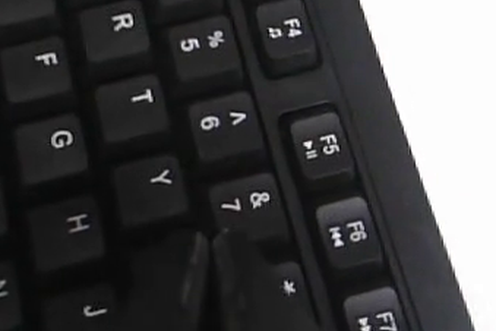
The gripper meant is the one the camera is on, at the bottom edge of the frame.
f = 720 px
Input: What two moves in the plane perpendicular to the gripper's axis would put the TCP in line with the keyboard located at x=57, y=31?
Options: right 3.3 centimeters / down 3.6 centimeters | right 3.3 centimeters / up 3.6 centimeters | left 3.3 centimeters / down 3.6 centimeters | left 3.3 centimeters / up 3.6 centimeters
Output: left 3.3 centimeters / up 3.6 centimeters
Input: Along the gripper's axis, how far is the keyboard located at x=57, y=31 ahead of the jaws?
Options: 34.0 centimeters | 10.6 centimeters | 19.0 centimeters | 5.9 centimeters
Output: 5.9 centimeters
